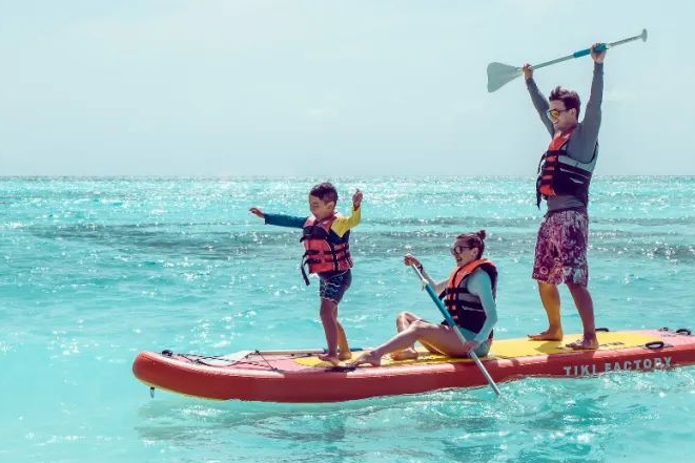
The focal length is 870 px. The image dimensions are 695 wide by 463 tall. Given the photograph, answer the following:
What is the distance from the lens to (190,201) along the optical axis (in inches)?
2356

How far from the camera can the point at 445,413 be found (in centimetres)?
634

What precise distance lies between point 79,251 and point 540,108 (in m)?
14.9

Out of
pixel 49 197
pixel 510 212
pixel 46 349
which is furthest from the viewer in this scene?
pixel 49 197

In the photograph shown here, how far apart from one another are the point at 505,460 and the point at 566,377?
1908 millimetres

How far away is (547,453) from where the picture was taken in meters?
5.52

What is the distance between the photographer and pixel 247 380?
6360 millimetres

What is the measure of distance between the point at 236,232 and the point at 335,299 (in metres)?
21.6

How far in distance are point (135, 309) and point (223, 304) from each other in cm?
123

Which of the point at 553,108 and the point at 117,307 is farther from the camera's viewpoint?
the point at 117,307

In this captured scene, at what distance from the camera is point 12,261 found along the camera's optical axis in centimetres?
1696

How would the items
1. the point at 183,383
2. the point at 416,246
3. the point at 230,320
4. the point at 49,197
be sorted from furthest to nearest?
the point at 49,197 → the point at 416,246 → the point at 230,320 → the point at 183,383

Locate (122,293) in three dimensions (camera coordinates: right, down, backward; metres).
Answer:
(-3.39, 0.93, -12.98)

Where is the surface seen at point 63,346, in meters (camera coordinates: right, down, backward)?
(-2.93, 1.19, -8.90)

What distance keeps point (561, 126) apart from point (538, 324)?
168 inches

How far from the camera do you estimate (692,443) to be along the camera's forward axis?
5.74 m

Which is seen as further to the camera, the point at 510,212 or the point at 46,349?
the point at 510,212

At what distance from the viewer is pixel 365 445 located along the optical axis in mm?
5630

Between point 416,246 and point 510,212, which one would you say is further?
point 510,212

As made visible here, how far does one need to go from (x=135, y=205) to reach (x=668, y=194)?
1654 inches

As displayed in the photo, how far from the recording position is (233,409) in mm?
6453

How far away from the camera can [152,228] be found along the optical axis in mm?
29985

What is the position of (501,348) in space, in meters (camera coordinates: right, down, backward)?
(1.30, 0.99, -7.42)
